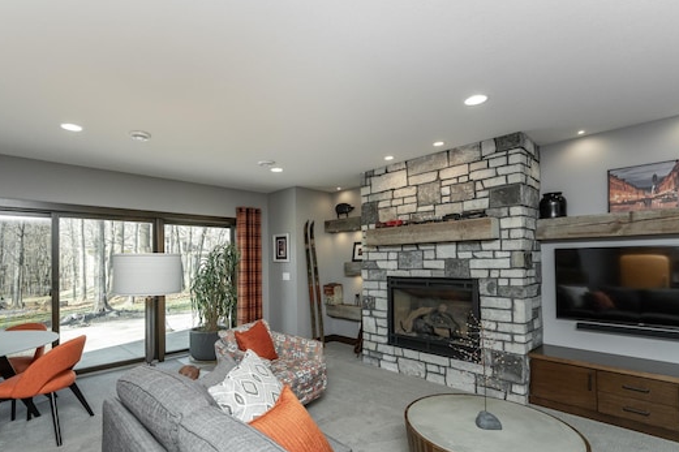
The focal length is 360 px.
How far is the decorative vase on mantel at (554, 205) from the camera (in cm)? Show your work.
Edge pixels: (539, 205), (566, 205)
Physical size ≈ 26.6 cm
Size in pixels = 566 - 539 = 27 px
Depth = focal length · physical size / size in pixels = 360 · 26.6 / 27 = 354.7 cm
